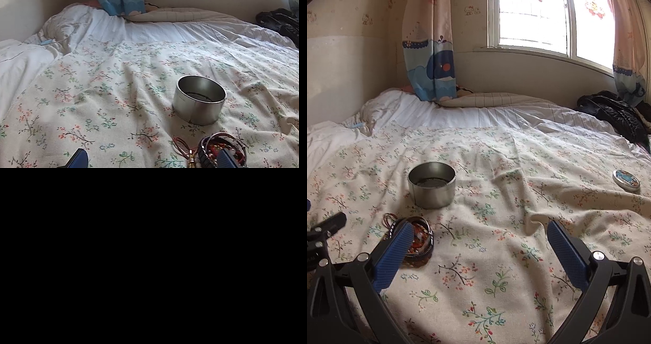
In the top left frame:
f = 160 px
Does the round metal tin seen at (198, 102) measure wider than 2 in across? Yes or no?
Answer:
yes
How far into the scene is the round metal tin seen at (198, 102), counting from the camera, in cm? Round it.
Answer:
~25 cm
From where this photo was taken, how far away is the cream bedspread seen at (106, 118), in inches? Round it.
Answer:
~12 in
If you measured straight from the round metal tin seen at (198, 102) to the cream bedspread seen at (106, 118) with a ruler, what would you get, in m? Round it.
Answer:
~0.17 m
